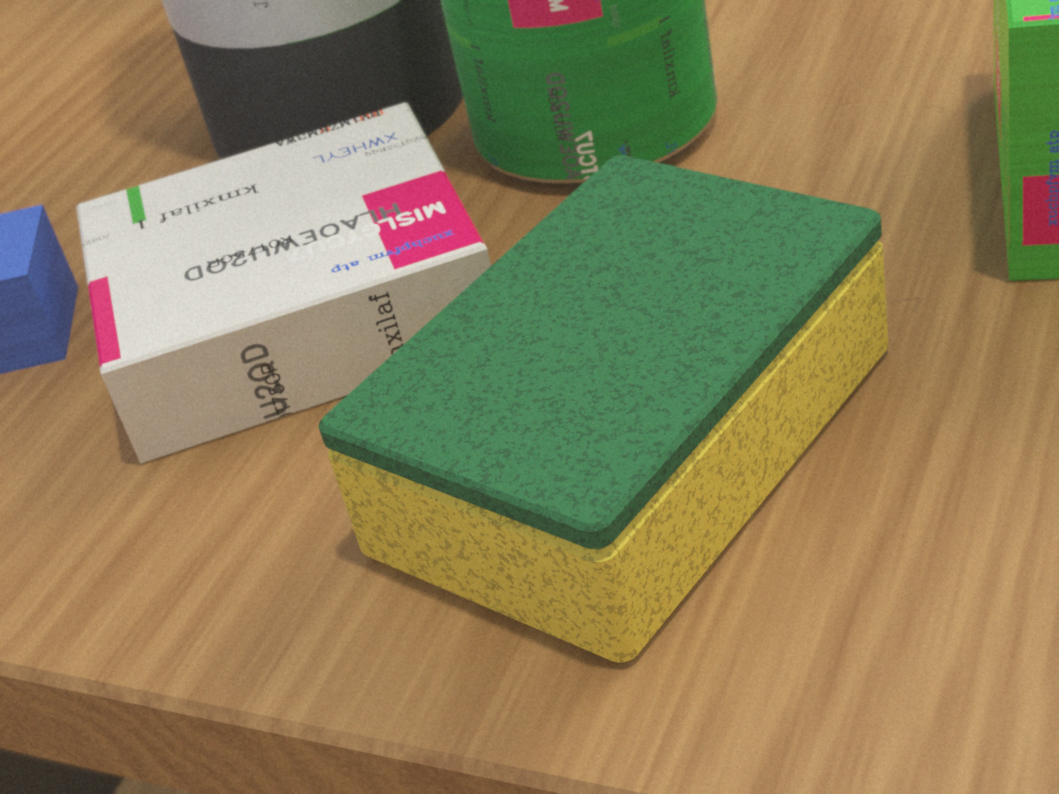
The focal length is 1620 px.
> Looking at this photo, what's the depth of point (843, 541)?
30 cm
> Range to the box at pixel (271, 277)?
36 cm
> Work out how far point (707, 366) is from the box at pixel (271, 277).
11 cm
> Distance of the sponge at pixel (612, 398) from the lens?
29 cm
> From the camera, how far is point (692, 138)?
42 cm
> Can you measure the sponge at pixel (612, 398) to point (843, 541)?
5 cm
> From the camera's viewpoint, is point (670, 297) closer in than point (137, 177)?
Yes
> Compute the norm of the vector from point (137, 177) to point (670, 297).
21 cm
